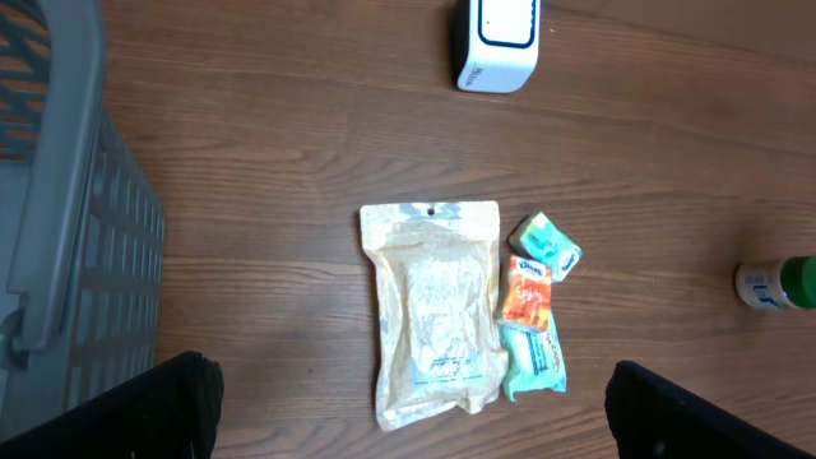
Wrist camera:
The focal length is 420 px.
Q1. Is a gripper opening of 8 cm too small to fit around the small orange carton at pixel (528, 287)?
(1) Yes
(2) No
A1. 2

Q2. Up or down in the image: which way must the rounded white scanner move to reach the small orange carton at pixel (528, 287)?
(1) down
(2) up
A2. 1

